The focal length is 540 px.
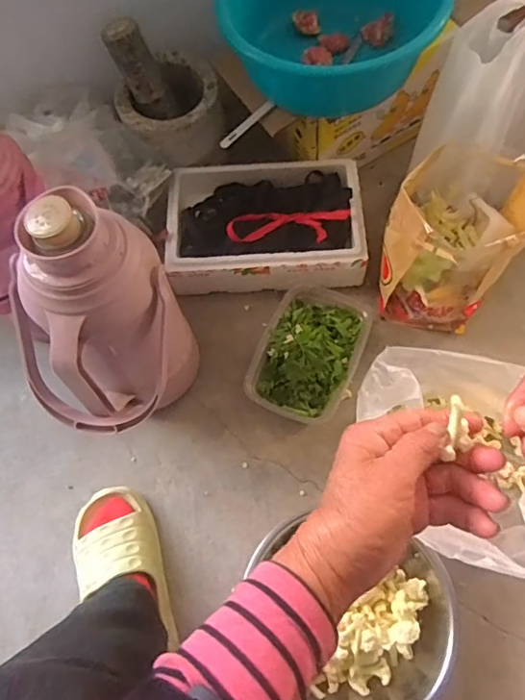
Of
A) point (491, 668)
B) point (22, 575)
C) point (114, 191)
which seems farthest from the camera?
point (114, 191)

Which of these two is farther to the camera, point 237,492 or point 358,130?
point 358,130

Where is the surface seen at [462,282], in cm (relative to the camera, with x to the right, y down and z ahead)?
(28.7, -9.7, 77.4)

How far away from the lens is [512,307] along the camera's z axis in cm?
85.1

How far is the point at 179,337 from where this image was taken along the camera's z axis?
0.704 meters

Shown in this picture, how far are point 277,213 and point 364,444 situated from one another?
607 millimetres

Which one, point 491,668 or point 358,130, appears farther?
point 358,130

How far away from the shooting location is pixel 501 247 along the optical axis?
0.659 metres

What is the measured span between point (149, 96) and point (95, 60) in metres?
0.163

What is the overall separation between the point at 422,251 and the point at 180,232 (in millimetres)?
377

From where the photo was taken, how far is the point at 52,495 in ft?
2.584

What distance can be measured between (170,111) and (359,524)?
793mm

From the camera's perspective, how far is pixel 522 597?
68.9 cm

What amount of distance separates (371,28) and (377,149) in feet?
0.630

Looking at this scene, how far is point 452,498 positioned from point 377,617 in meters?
0.385

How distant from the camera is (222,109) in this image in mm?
897

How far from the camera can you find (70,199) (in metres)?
0.520

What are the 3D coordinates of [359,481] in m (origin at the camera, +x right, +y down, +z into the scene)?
(0.054, 0.073, 0.303)

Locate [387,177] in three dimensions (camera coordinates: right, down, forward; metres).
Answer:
(0.223, -0.307, 0.962)

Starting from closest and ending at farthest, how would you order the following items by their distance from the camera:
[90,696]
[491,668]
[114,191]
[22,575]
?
[90,696] < [491,668] < [22,575] < [114,191]

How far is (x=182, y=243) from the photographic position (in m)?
0.861

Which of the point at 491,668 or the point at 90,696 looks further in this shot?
the point at 491,668

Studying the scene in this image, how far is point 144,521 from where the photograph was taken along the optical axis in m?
0.711
